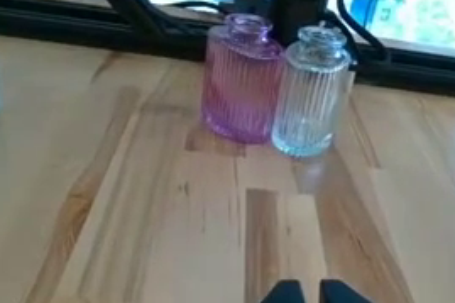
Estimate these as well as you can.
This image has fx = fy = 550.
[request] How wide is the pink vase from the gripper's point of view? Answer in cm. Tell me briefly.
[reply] 5.4 centimeters
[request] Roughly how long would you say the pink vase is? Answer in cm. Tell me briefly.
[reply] I make the pink vase about 8.9 centimeters.
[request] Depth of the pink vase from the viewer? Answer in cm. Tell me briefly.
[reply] Close to 38.1 centimeters.
